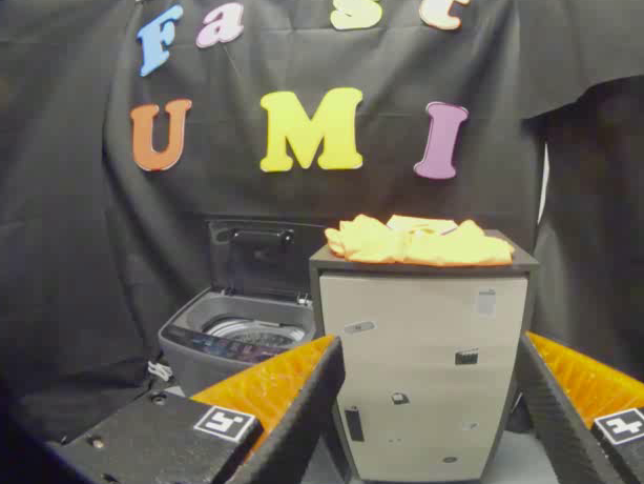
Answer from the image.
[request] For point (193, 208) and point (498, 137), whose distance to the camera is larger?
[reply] Point (193, 208).
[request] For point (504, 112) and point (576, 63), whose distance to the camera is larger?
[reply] Point (504, 112).
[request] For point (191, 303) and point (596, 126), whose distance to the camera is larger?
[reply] Point (191, 303).
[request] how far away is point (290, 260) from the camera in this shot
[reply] 90.2 cm.
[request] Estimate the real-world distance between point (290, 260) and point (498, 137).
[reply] 79.0 cm.
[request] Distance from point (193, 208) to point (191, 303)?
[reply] 51.1 cm.
